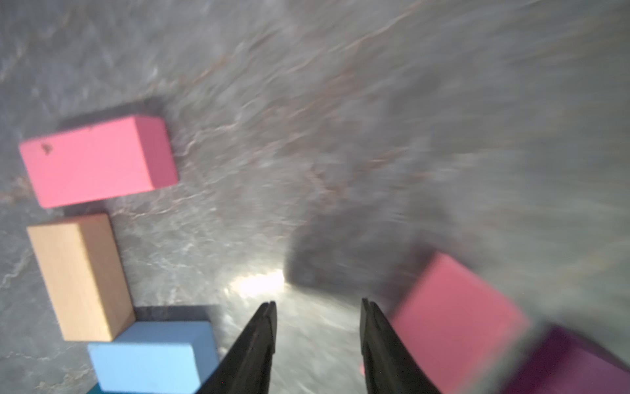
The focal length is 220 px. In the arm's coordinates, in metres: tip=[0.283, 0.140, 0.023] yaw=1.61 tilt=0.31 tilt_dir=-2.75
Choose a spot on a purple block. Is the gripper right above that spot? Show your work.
Purple block: pixel (569, 365)
Spot straight below the gripper: (319, 299)
Offset right in the picture ≈ 0.099 m
Offset up in the picture ≈ -0.009 m
Picture right, in the arm's axes = (cos(yaw), sin(yaw)) = (cos(1.61), sin(1.61)) = (-0.039, 0.999)
Picture up, in the arm's axes = (-sin(yaw), cos(yaw)) = (-0.999, -0.039)
Move = offset right × picture right + offset up × picture up = 0.099 × (-0.039, 0.999) + (-0.009) × (-0.999, -0.039) = (0.005, 0.099) m
New position = tip + move = (0.283, 0.140) + (0.005, 0.099) = (0.288, 0.239) m
Distance to move = √(0.005² + 0.099²) = 0.099 m
Lined up (within 0.02 m)? 0.099 ≥ 0.02, so no
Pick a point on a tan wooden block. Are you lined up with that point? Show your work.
Tan wooden block: pixel (75, 249)
Spot straight below the gripper: (319, 299)
Offset right in the picture ≈ -0.112 m
Offset up in the picture ≈ 0.023 m
Picture right, in the arm's axes = (cos(yaw), sin(yaw)) = (cos(1.61), sin(1.61)) = (-0.039, 0.999)
Picture up, in the arm's axes = (-sin(yaw), cos(yaw)) = (-0.999, -0.039)
Move = offset right × picture right + offset up × picture up = -0.112 × (-0.039, 0.999) + 0.023 × (-0.999, -0.039) = (-0.019, -0.113) m
New position = tip + move = (0.283, 0.140) + (-0.019, -0.113) = (0.264, 0.027) m
Distance to move = √((-0.019)² + (-0.113)²) = 0.115 m
Lined up (within 0.02 m)? 0.115 ≥ 0.02, so no
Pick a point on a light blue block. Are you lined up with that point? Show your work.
Light blue block: pixel (160, 359)
Spot straight below the gripper: (319, 299)
Offset right in the picture ≈ -0.076 m
Offset up in the picture ≈ -0.027 m
Picture right, in the arm's axes = (cos(yaw), sin(yaw)) = (cos(1.61), sin(1.61)) = (-0.039, 0.999)
Picture up, in the arm's axes = (-sin(yaw), cos(yaw)) = (-0.999, -0.039)
Move = offset right × picture right + offset up × picture up = -0.076 × (-0.039, 0.999) + (-0.027) × (-0.999, -0.039) = (0.030, -0.075) m
New position = tip + move = (0.283, 0.140) + (0.030, -0.075) = (0.313, 0.065) m
Distance to move = √(0.030² + (-0.075)²) = 0.081 m
Lined up (within 0.02 m)? 0.081 ≥ 0.02, so no
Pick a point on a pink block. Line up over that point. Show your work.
Pink block: pixel (110, 159)
Spot straight below the gripper: (319, 299)
Offset right in the picture ≈ -0.085 m
Offset up in the picture ≈ 0.063 m
Picture right, in the arm's axes = (cos(yaw), sin(yaw)) = (cos(1.61), sin(1.61)) = (-0.039, 0.999)
Picture up, in the arm's axes = (-sin(yaw), cos(yaw)) = (-0.999, -0.039)
Move = offset right × picture right + offset up × picture up = -0.085 × (-0.039, 0.999) + 0.063 × (-0.999, -0.039) = (-0.060, -0.087) m
New position = tip + move = (0.283, 0.140) + (-0.060, -0.087) = (0.223, 0.053) m
Distance to move = √((-0.060)² + (-0.087)²) = 0.106 m
Lined up already (within 0.02 m)? 0.106 ≥ 0.02, so no
